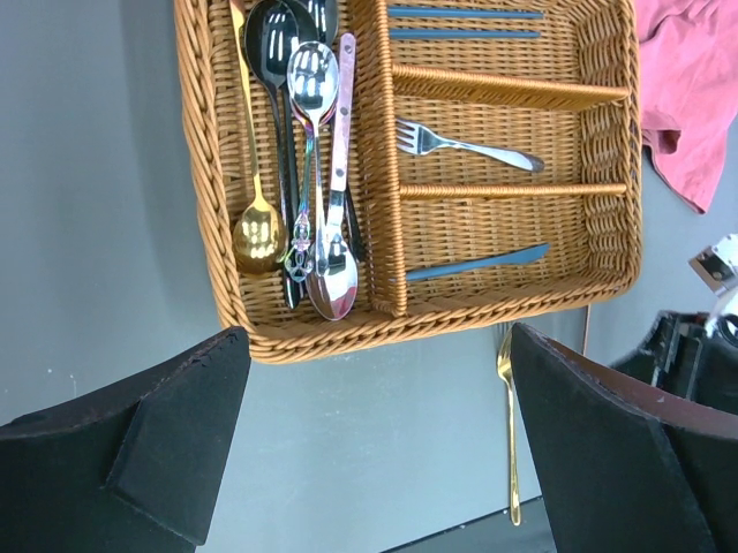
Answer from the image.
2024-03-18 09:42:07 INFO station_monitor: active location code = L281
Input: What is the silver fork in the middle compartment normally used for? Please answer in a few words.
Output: Picking up and eating food.
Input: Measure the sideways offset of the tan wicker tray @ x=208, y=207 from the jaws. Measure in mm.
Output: Maybe 97mm left.
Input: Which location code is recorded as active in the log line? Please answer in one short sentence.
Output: The active location code is L281.
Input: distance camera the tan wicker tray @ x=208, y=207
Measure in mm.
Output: That's 257mm.
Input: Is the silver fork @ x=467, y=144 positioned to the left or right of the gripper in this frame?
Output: For the silver fork @ x=467, y=144, it's right.
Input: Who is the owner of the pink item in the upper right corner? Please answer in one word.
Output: Unknown
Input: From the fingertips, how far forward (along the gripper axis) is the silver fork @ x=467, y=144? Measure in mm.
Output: 263mm along the approach axis.
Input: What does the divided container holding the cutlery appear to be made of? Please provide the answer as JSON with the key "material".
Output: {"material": "wicker"}
